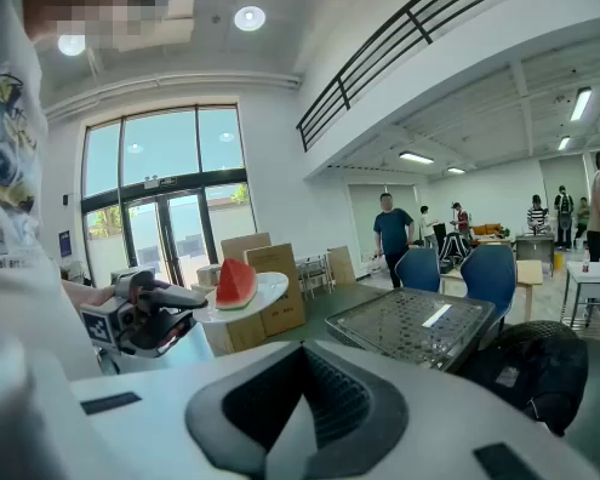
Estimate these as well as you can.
Which is further into the scene, the spot at pixel (461,293) or the spot at pixel (356,223)?
the spot at pixel (356,223)

Depth comparison between the watermelon located at (235,283) and the spot at pixel (395,349): which is farther? If something is missing from the image, reply None.
the spot at pixel (395,349)

